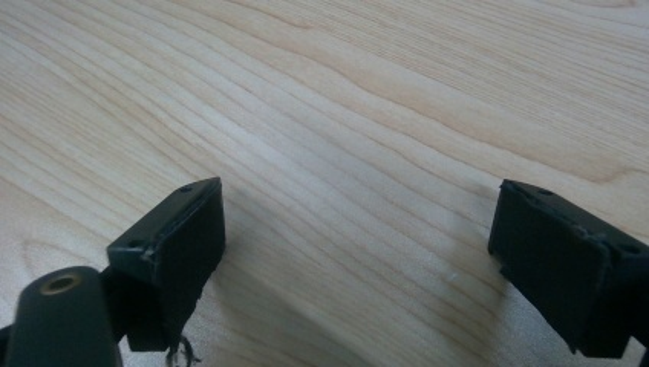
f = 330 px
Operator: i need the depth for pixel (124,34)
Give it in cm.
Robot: 15.2 cm or so.
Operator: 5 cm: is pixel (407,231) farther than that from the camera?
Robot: Yes.
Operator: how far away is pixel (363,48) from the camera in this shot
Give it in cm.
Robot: Pixel (363,48) sits about 14.8 cm away.
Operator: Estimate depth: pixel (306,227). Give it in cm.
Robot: Close to 11.1 cm.
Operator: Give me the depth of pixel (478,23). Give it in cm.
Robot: I'd estimate 15.5 cm.
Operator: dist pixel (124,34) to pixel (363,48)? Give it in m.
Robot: 0.109 m
